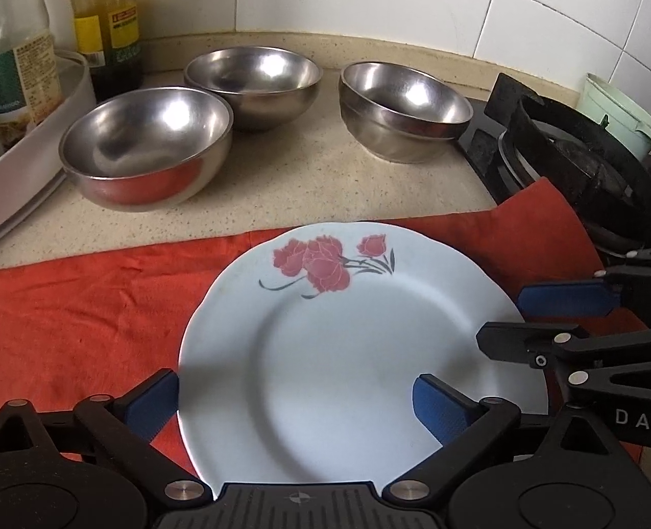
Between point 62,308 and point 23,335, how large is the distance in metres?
0.030

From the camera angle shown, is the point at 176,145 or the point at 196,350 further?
the point at 176,145

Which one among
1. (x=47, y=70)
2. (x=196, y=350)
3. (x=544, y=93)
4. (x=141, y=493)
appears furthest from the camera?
(x=544, y=93)

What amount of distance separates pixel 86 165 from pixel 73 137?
0.077ft

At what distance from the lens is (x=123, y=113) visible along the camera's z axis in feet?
0.781

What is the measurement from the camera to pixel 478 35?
439 millimetres

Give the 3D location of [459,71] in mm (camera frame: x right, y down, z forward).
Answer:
(191, -273, 467)

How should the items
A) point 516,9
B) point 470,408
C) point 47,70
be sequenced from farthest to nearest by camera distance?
point 516,9, point 47,70, point 470,408

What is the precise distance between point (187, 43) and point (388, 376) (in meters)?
0.417

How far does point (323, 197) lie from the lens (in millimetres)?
271

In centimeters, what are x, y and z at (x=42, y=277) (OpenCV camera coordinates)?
(-17.4, 0.5, 18.9)

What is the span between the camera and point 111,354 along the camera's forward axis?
172 millimetres

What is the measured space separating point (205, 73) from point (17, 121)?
16.8cm

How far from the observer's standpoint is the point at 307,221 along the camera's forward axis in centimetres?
25.4

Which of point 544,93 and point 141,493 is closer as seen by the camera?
point 141,493

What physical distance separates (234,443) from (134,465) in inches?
3.22

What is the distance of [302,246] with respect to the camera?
0.198 m

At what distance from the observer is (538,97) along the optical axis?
34.1 centimetres

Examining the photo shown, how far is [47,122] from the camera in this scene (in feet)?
0.661

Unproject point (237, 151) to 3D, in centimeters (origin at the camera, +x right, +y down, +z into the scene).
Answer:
(-6.9, -9.1, 29.1)

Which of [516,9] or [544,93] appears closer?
[516,9]

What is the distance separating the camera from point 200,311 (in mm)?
165

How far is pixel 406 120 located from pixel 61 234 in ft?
0.830
